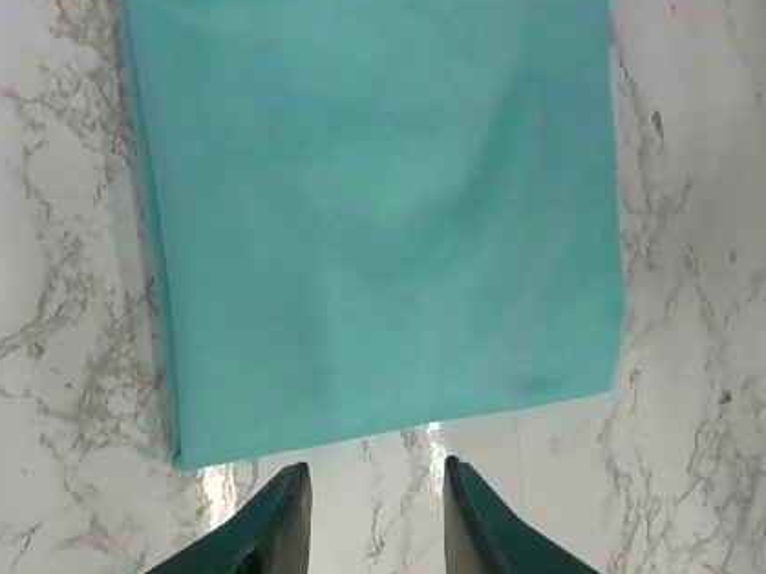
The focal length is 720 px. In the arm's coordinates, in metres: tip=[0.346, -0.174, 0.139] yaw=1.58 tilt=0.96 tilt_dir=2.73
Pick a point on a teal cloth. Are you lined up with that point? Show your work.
Teal cloth: pixel (377, 132)
Going straight down, the gripper lands at: (205, 435)
Offset right in the picture ≈ 0.062 m
Offset up in the picture ≈ 0.112 m
Picture right, in the arm's axes = (cos(yaw), sin(yaw)) = (cos(1.58), sin(1.58)) = (-0.009, 1.000)
Picture up, in the arm's axes = (-sin(yaw), cos(yaw)) = (-1.000, -0.009)
Move = offset right × picture right + offset up × picture up = 0.062 × (-0.009, 1.000) + 0.112 × (-1.000, -0.009) = (-0.113, 0.061) m
Goal = tip + move = (0.346, -0.174) + (-0.113, 0.061) = (0.233, -0.113) m
Distance to move = √((-0.113)² + 0.061²) = 0.128 m
Lined up (within 0.02 m)? 0.128 ≥ 0.02, so no
